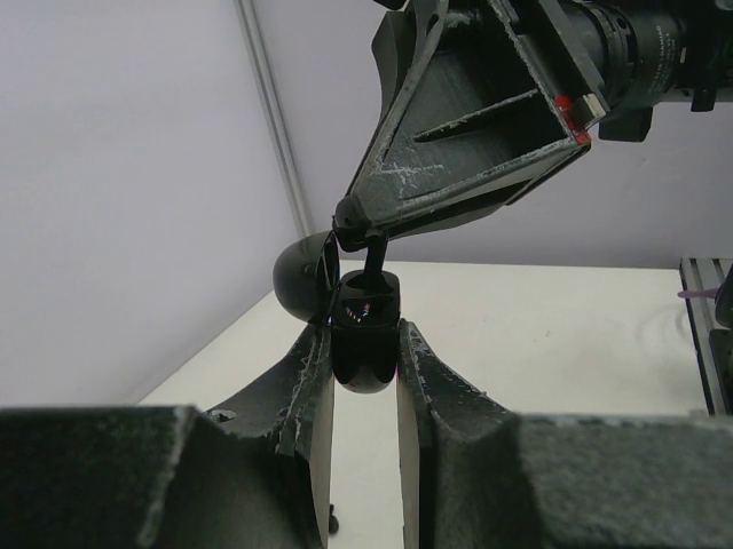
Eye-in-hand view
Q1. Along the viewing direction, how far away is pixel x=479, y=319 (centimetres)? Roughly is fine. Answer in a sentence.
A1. In camera coordinates, pixel x=479, y=319 has a depth of 68 cm.

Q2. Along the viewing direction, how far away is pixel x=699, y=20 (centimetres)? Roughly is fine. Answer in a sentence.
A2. In camera coordinates, pixel x=699, y=20 has a depth of 22 cm.

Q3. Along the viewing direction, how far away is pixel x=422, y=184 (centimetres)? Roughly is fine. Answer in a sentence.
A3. In camera coordinates, pixel x=422, y=184 has a depth of 14 cm.

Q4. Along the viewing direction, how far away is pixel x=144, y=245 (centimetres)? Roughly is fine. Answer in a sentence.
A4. In camera coordinates, pixel x=144, y=245 has a depth of 69 cm.

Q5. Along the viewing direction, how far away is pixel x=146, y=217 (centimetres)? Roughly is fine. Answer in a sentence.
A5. In camera coordinates, pixel x=146, y=217 has a depth of 69 cm.

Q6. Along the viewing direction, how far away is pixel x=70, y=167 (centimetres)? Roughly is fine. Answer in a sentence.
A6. In camera coordinates, pixel x=70, y=167 has a depth of 59 cm.

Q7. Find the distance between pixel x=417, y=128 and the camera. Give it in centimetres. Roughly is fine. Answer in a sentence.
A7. Looking through the camera, pixel x=417, y=128 is about 15 cm away.

